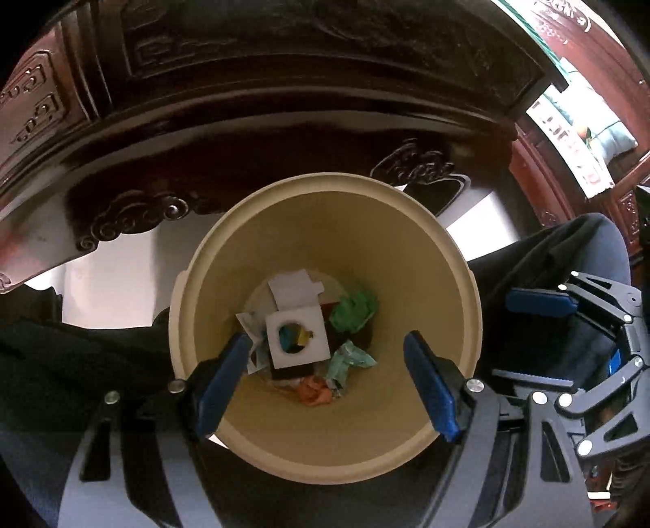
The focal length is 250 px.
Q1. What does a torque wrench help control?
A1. how tightly a bolt is turned

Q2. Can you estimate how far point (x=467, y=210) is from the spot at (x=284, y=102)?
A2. The distance is about 406 mm.

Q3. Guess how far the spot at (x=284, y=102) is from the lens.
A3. I'd estimate 153 mm.

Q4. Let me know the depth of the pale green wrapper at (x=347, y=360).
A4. Looks like 388 mm.

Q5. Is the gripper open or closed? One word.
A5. Open

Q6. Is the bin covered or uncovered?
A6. The bin is uncovered, with its top open.

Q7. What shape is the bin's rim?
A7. round

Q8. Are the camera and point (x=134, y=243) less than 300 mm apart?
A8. no

